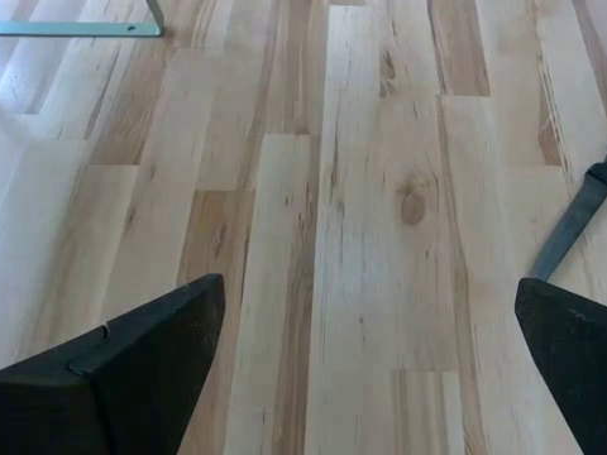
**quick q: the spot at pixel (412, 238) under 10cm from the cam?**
No.

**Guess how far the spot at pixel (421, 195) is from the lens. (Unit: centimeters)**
~28.4cm.

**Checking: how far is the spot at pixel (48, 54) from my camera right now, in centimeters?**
~36.6cm.

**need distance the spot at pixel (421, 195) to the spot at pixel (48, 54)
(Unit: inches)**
~13.2in.

